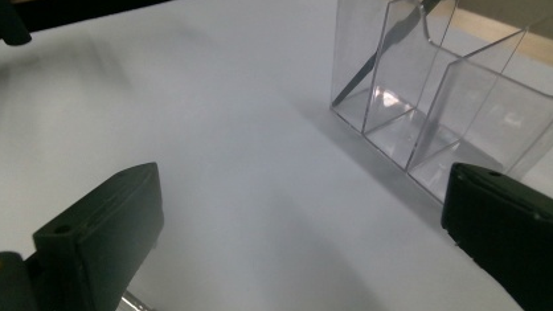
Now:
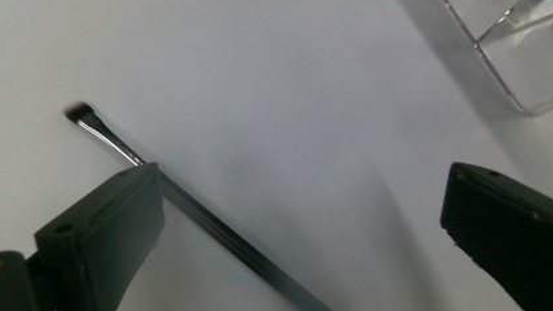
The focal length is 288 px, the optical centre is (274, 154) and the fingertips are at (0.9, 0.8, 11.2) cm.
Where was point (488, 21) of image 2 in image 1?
[406, 155]
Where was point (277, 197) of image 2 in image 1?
out of view
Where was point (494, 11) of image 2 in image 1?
[406, 149]
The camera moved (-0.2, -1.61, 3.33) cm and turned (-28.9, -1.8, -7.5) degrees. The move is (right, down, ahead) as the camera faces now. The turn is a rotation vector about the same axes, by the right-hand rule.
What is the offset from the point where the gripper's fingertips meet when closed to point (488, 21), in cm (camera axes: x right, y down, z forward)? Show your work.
Match in image 1: (406, 155)
Lens distortion: small
With the camera's turn undone = (406, 155) rotated by (28.9, 1.8, 7.5) degrees = (443, 18)
Shift in x = 443 - 488 = -45 px
Pixels from centre = 443 - 274 = 169 px
Depth = (focal length * move right - pixels from centre * move ahead) / shift = (288 * (-0.2) - 169 * 3.33) / (-45) = (-57.6 - 562.77) / (-45) = -620.37 / (-45) = 13.8 cm
Right of the camera = (x - centre x) * depth / focal length = (488 - 274) * 13.8 / 288 = 10.3 cm
Down from the camera = (y - centre y) * depth / focal length = (21 - 154) * 13.8 / 288 = -6.4 cm
Offset = (right, down, depth) - fingertips = (10.3, -6.4, 13.8) - (0.9, 0.8, 11.2) = (9.4, -7.2, 2.6) cm
Between the fingers? no
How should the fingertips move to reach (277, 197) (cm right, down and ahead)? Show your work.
Match in image 1: out of view, so can't triangulate
Estimated depth: about 12.9 cm
Right of the camera = (x - centre x) * depth / focal length = (277 - 274) * 12.9 / 288 = 0.1 cm
Down from the camera = (y - centre y) * depth / focal length = (197 - 154) * 12.9 / 288 = 1.9 cm
Offset = (right, down, depth) - fingertips = (0.1, 1.9, 12.9) - (0.9, 0.8, 11.2) = (-0.8, 1.1, 1.7) cm
Between the fingers? maybe
